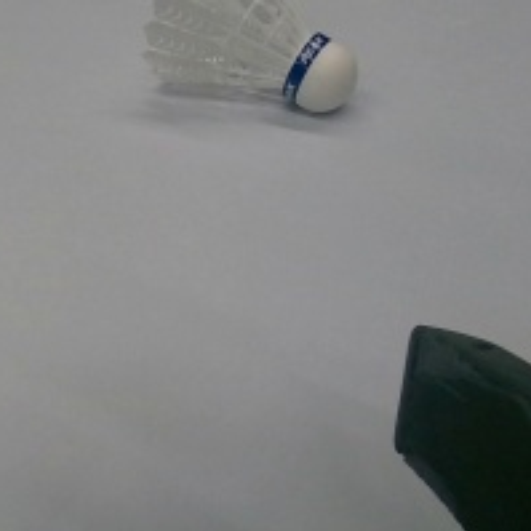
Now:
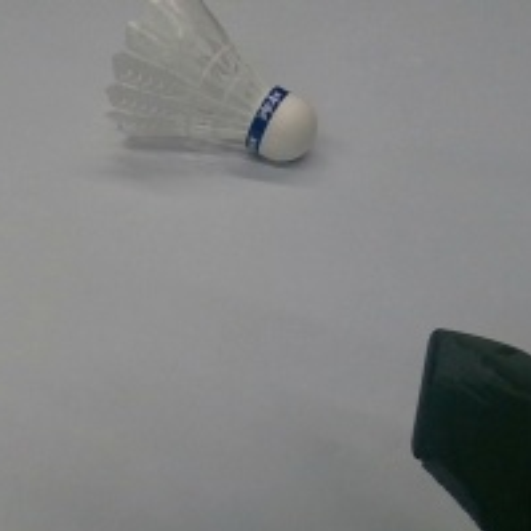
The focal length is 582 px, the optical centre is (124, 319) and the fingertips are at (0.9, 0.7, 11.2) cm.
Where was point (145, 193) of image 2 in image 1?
[177, 137]
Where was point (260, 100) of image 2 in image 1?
[301, 45]
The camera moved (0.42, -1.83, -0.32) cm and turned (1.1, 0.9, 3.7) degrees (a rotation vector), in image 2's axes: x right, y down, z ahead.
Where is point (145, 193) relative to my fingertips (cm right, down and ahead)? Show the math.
Match in image 1: (177, 137)
Lens distortion: small
Without the rotation = (177, 137) rotated by (-1.1, -0.9, -3.7) degrees = (156, 147)
Parallax in y = 147 - 193 = -46 px
Pixels from centre = 147 - 319 = -172 px
Depth = (focal length × move down - pixels from centre × move ahead) / parallax = (582 × (-1.83) - (-172) × (-0.32)) / (-46) = (-1065.06 - 55.04) / (-46) = -1120.1 / (-46) = 24.3 cm
Right of the camera = (x - centre x) × depth / focal length = (145 - 124) × 24.3 / 582 = 0.9 cm
Down from the camera = (y - centre y) × depth / focal length = (193 - 319) × 24.3 / 582 = -5.3 cm
Offset = (right, down, depth) - fingertips = (0.9, -5.3, 24.3) - (0.9, 0.7, 11.2) = (0.0, -6.0, 13.1) cm
Is that point where the fingertips would close? no
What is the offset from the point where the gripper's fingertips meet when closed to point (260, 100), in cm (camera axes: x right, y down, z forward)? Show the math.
Match in image 1: (301, 45)
Lens distortion: small
Without the rotation = (301, 45) rotated by (-1.1, -0.9, -3.7) degrees = (272, 49)
Parallax in y = 49 - 100 = -51 px
Pixels from centre = 49 - 319 = -270 px
Depth = (focal length × move down - pixels from centre × move ahead) / parallax = (582 × (-1.83) - (-270) × (-0.32)) / (-51) = (-1065.06 - 86.4) / (-51) = -1151.46 / (-51) = 22.6 cm
Right of the camera = (x - centre x) × depth / focal length = (260 - 124) × 22.6 / 582 = 5.3 cm
Down from the camera = (y - centre y) × depth / focal length = (100 - 319) × 22.6 / 582 = -8.5 cm
Offset = (right, down, depth) - fingertips = (5.3, -8.5, 22.6) - (0.9, 0.7, 11.2) = (4.4, -9.2, 11.4) cm
Is that point where the fingertips would close? no
